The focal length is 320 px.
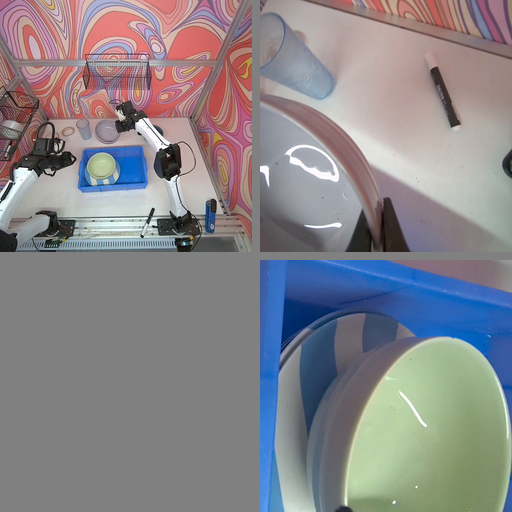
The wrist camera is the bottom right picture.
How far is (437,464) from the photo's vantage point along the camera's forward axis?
0.29 m

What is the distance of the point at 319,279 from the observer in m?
0.21

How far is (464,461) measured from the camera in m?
0.29

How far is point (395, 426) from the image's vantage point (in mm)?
278

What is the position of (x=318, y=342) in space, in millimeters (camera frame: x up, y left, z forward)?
(29, 47, 236)

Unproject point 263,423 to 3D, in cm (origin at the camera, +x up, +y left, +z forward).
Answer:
(-2.0, 6.2, 16.3)

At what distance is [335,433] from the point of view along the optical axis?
18.6 cm

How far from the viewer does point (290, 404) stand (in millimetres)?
222

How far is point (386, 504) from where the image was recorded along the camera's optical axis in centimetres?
27.9

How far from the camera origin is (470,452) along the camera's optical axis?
0.29 metres

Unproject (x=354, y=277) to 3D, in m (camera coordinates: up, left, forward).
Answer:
(0.065, 0.019, 0.213)

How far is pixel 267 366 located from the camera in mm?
163
